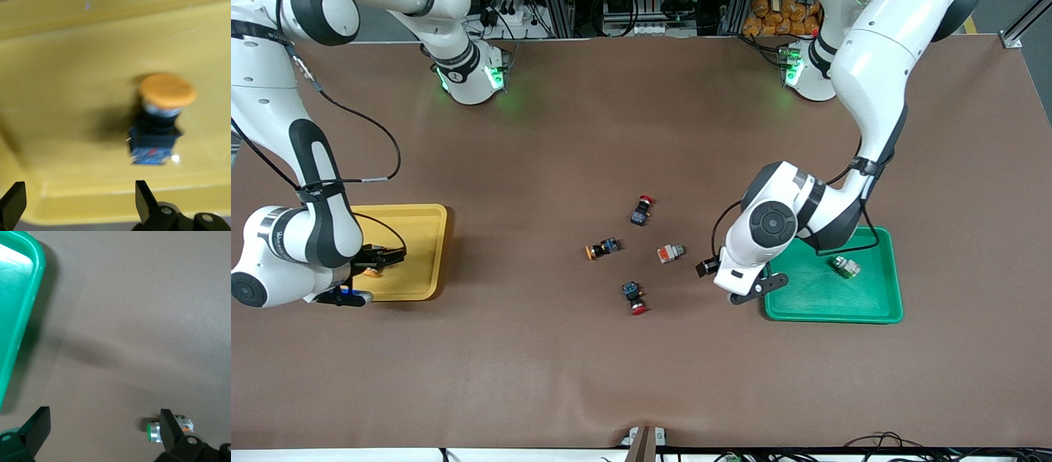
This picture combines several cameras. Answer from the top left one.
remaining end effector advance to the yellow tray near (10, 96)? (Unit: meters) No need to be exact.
0.01 meters

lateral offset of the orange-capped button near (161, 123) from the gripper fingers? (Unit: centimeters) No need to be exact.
6 centimeters to the right

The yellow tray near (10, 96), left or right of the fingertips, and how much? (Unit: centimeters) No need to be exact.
6 centimeters to the left

